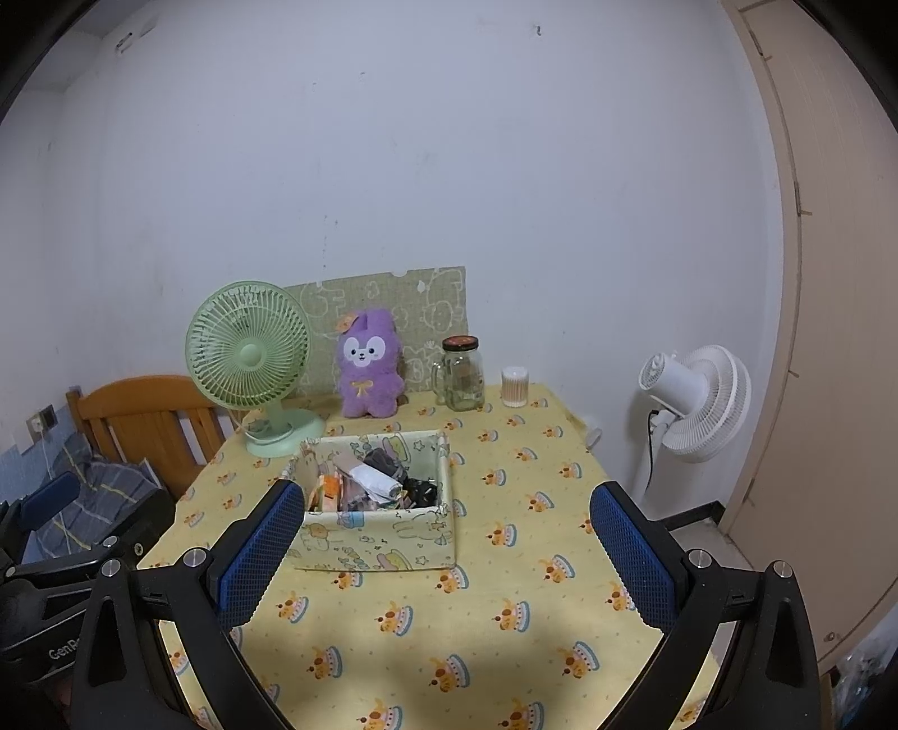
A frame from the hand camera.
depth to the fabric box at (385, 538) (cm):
32
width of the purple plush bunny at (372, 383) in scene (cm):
12
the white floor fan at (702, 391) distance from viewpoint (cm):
62
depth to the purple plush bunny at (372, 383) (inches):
27
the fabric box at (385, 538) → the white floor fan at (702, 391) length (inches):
28
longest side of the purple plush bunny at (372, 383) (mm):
228
